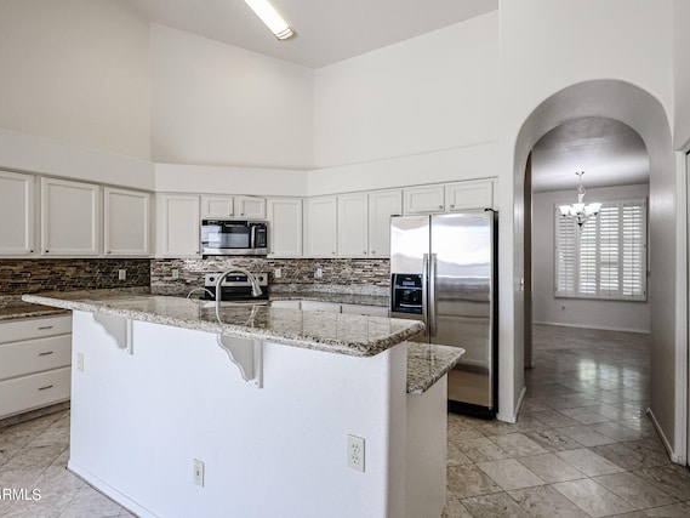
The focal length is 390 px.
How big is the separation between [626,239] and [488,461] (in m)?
6.78

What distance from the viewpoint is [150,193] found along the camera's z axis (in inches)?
181

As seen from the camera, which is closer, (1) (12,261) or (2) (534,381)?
(1) (12,261)

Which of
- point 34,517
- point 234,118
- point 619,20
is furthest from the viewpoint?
point 234,118

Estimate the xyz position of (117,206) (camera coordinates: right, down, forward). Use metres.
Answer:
(-2.48, -0.57, 4.24)

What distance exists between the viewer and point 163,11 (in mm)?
4511

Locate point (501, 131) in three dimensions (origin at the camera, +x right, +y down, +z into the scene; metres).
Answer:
(1.34, -1.09, 3.37)

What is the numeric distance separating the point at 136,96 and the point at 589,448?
5.66 meters

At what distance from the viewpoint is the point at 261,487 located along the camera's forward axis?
1585 mm

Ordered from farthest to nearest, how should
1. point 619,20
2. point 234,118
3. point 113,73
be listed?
point 234,118
point 113,73
point 619,20

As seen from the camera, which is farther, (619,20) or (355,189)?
(355,189)

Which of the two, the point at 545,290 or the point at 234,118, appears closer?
the point at 234,118

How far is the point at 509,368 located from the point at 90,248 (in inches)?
165

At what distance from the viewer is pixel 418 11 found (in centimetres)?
430

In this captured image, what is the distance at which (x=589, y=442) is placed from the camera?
2982mm

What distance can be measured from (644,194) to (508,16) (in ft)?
19.4

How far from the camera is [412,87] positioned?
4.80 metres

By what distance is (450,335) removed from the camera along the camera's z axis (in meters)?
3.50

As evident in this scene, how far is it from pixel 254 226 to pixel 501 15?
3.32m

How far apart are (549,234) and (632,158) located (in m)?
2.76

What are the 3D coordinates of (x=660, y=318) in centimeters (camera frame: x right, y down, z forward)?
(248, 47, 311)

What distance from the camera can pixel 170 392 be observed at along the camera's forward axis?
6.28 ft

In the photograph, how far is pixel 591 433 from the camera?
313cm
